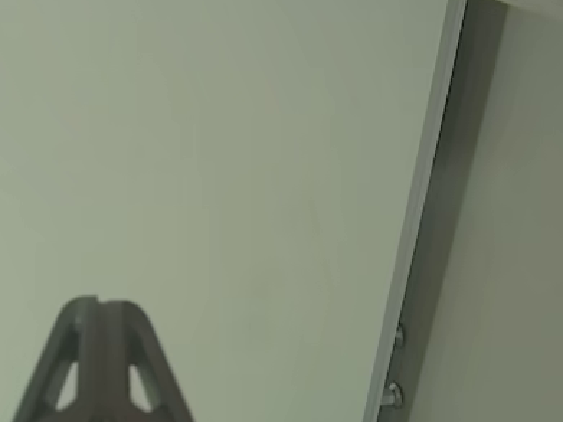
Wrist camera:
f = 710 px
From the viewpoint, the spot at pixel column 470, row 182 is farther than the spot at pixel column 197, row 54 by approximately 177 mm.
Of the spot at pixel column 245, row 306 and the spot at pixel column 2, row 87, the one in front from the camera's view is the spot at pixel column 2, row 87.
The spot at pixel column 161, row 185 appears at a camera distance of 790 mm.
